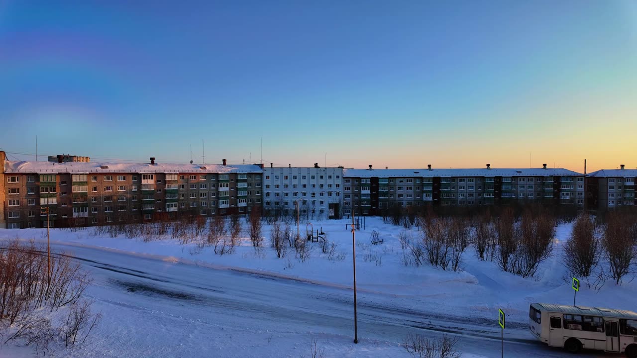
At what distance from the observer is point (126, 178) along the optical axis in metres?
62.4

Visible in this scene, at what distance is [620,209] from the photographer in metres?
64.9

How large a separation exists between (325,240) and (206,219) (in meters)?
30.3

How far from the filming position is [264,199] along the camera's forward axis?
79375mm

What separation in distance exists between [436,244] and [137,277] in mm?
25293

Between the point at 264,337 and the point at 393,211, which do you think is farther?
the point at 393,211

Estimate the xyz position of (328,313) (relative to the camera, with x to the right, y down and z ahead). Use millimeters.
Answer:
(566, 7884, 19375)

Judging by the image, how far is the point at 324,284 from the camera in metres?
25.5

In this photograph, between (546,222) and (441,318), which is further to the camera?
(546,222)

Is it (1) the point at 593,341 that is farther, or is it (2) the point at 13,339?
(1) the point at 593,341

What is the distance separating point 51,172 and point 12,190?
5.67 metres

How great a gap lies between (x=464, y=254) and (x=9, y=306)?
116 feet

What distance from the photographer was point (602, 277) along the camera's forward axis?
2652 cm

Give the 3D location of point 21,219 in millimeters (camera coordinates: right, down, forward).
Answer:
(-47491, 6478, 53031)

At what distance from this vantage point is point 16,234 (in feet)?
132

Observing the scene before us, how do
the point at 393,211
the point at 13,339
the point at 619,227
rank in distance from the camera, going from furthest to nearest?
the point at 393,211 > the point at 619,227 > the point at 13,339

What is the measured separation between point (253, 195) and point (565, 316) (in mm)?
67696

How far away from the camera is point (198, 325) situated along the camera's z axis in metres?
16.5

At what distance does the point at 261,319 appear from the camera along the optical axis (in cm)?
1797

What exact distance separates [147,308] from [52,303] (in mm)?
4380

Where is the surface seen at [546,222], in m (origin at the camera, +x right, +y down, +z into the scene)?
(24.37, 4.60, 35.47)

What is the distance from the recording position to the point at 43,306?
16359mm

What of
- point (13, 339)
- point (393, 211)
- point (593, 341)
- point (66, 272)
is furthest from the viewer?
point (393, 211)
